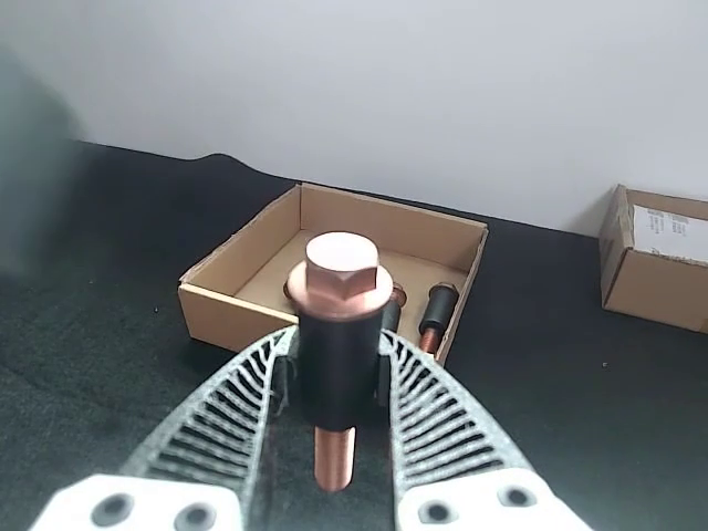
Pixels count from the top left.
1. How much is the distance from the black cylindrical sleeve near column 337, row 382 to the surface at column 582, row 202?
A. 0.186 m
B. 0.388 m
B. 0.388 m
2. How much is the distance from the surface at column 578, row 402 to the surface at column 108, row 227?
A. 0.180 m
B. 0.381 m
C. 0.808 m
B. 0.381 m
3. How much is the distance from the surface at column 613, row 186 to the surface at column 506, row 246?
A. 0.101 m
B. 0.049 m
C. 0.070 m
A. 0.101 m
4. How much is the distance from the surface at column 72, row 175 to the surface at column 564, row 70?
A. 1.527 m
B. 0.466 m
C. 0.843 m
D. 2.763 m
B. 0.466 m
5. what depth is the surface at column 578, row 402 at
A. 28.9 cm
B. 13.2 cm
A. 28.9 cm
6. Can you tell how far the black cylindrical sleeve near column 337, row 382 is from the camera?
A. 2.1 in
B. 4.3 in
B. 4.3 in
